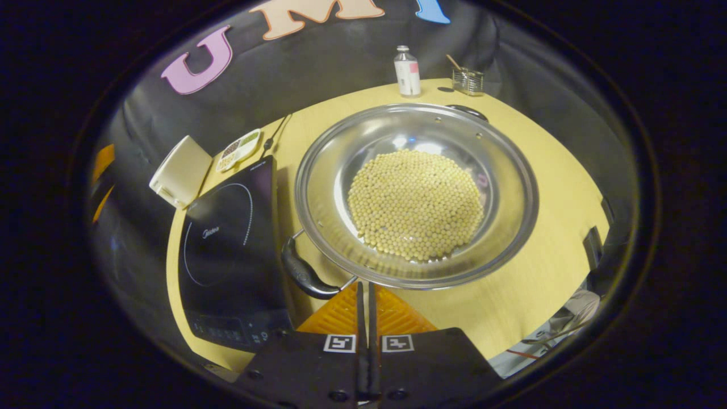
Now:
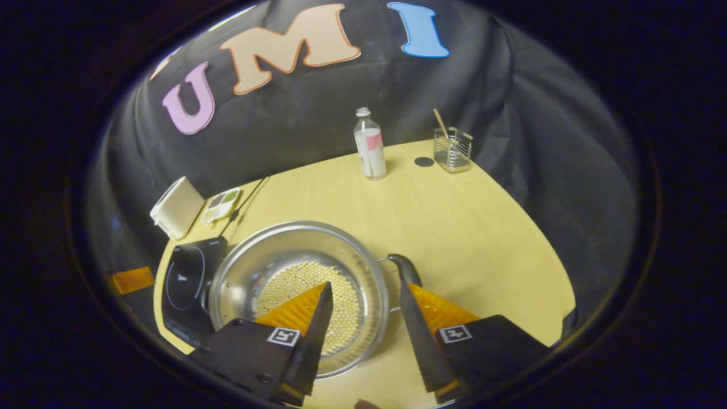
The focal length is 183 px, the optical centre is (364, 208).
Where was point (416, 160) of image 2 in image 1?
[438, 88]
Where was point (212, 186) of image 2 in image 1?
[218, 143]
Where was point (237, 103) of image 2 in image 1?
[260, 49]
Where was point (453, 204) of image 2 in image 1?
[484, 116]
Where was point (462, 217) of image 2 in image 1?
[495, 123]
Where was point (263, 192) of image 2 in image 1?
[292, 123]
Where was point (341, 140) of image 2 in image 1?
[367, 76]
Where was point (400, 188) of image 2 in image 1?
[439, 106]
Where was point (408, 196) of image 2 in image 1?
hidden
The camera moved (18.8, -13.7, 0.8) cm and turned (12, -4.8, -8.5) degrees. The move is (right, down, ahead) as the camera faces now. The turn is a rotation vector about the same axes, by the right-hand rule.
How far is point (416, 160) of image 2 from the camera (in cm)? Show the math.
Match in image 1: (438, 88)
Lens distortion: too large to triangulate
Depth ≈ 48.0 cm
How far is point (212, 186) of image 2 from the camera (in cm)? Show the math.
Match in image 1: (218, 143)
Lens distortion: too large to triangulate
Depth ≈ 53.6 cm
